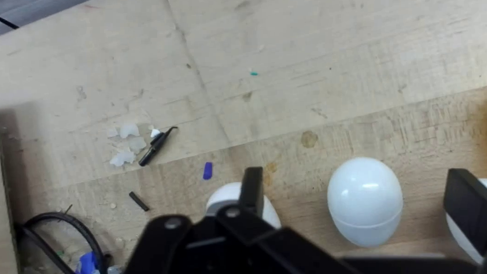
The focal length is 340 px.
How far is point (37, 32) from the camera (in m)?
0.277
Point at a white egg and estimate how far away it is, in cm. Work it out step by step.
Position in the image: (365, 201)
Opposite edges: (329, 212), (401, 191)
Size in pixels = √((401 − 329)² + (212 − 191)²) = 75 px
Actual size ≈ 4.3 cm
Distance from the camera = focal length × actual size ÷ size in pixels = 340 × 4.3 ÷ 75 = 19.5 cm
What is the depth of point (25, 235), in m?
0.296
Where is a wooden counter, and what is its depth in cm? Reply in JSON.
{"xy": [373, 62], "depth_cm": 22.6}
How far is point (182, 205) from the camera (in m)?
0.269
